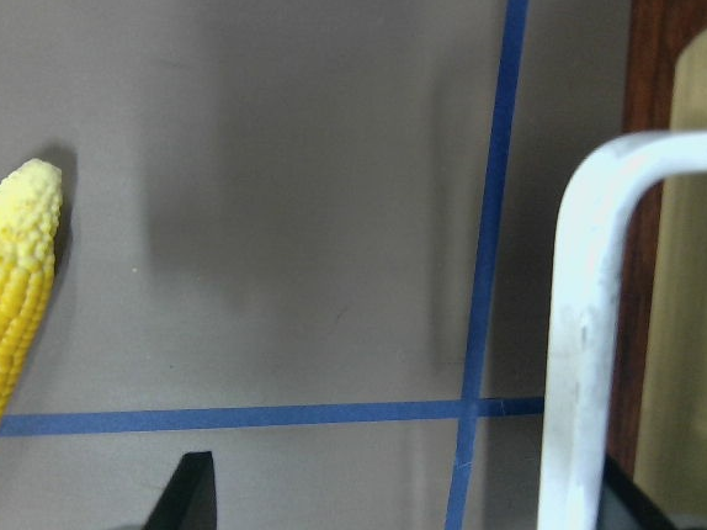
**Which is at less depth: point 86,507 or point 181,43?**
Point 181,43.

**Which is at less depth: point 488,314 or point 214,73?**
Point 214,73.

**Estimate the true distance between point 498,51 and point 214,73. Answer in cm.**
13 cm.

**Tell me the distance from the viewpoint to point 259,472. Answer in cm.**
28 cm.

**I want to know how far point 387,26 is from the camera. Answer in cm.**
24 cm.

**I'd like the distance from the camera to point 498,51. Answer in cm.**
26 cm.

